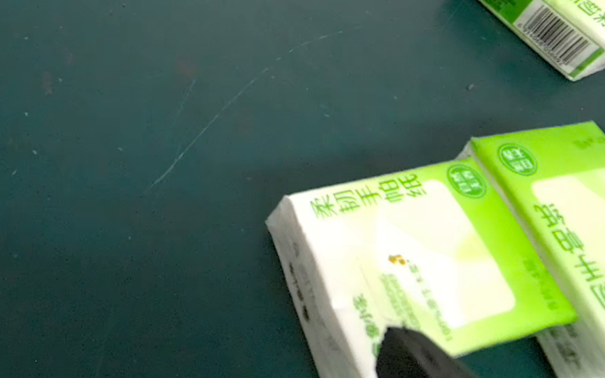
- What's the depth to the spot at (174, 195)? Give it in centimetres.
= 17.4
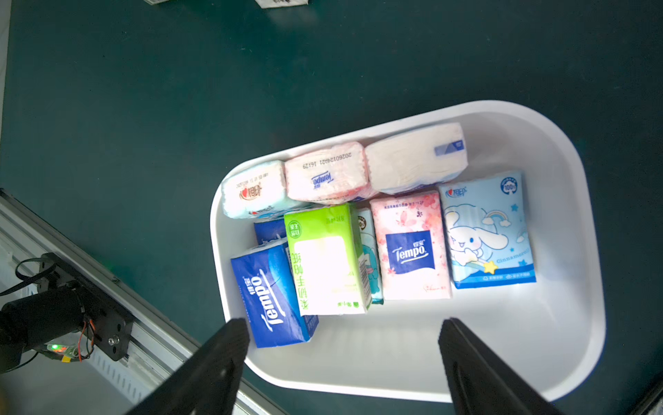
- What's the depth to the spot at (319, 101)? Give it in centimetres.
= 22.8
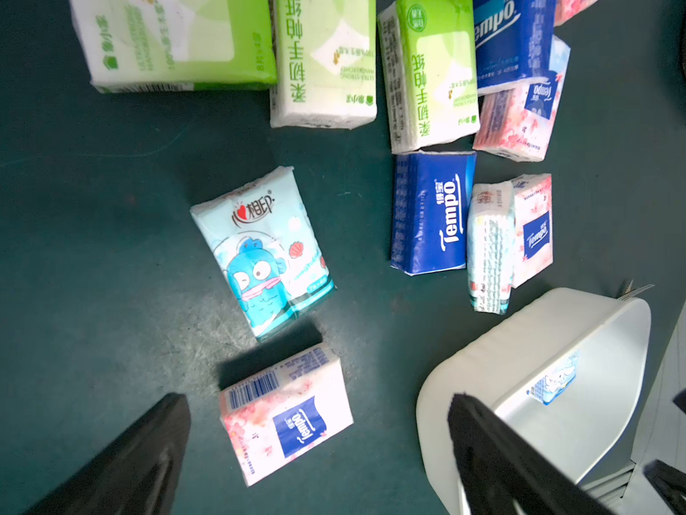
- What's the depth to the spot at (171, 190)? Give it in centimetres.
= 13.8
